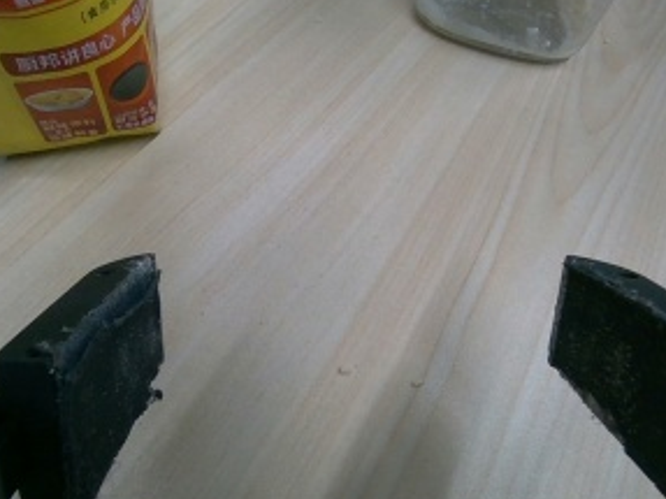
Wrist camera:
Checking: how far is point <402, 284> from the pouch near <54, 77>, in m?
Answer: about 0.102 m
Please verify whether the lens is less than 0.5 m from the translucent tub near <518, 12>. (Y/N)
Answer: Y
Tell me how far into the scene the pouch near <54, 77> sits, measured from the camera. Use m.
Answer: about 0.115 m
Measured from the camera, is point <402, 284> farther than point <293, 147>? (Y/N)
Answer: N
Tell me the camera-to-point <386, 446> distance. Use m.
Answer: about 0.118 m
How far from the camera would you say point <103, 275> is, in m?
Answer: about 0.081 m
